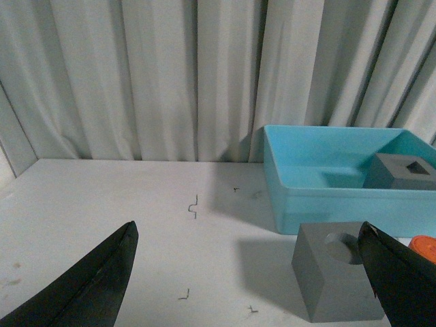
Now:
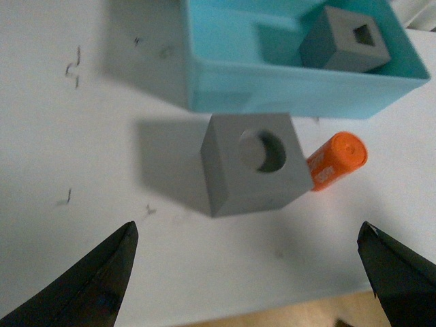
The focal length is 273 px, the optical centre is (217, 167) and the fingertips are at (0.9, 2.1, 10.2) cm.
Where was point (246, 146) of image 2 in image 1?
[333, 247]
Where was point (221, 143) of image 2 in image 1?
[311, 241]
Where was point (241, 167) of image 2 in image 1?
[331, 259]
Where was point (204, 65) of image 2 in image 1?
[291, 189]
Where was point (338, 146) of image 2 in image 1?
[420, 247]
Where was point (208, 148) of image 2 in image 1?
[299, 252]
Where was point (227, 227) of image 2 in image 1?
out of view
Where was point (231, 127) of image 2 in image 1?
[318, 230]
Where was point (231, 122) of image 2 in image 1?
[317, 227]
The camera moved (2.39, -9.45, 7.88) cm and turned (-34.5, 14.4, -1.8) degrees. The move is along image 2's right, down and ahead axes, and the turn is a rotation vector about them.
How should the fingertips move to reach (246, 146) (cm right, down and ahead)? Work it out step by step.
In image 1: (333, 247)
Lens distortion: small
Without the rotation = (333, 247) rotated by (34.5, -14.4, 1.8) degrees = (257, 79)
Shift in y = 79 - 146 = -67 px
Pixels from centre = 79 - 167 = -88 px
Depth = (focal length * move down - pixels from centre * move ahead) / shift = (273 * (-9.45) - (-88) * 7.88) / (-67) = (-2579.85 - (-693.44)) / (-67) = -1886.41 / (-67) = 28.2 cm
Right of the camera = (x - centre x) * depth / focal length = (246 - 217) * 28.2 / 273 = 3.0 cm
Down from the camera = (y - centre y) * depth / focal length = (146 - 167) * 28.2 / 273 = -2.2 cm
From the fingertips = (right, down, depth) - fingertips = (3.0, -2.2, 28.2) - (0.9, 2.1, 10.2) = (2.1, -4.3, 18.0) cm
Between the fingers? no
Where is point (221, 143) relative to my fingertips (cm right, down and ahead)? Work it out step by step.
In image 1: (311, 241)
Lens distortion: small
Without the rotation = (311, 241) rotated by (34.5, -14.4, 1.8) degrees = (239, 73)
Shift in y = 73 - 143 = -70 px
Pixels from centre = 73 - 167 = -94 px
Depth = (focal length * move down - pixels from centre * move ahead) / shift = (273 * (-9.45) - (-94) * 7.88) / (-70) = (-2579.85 - (-740.72)) / (-70) = -1839.13 / (-70) = 26.3 cm
Right of the camera = (x - centre x) * depth / focal length = (221 - 217) * 26.3 / 273 = 0.4 cm
Down from the camera = (y - centre y) * depth / focal length = (143 - 167) * 26.3 / 273 = -2.3 cm
From the fingertips = (right, down, depth) - fingertips = (0.4, -2.3, 26.3) - (0.9, 2.1, 10.2) = (-0.5, -4.4, 16.1) cm
Between the fingers? no
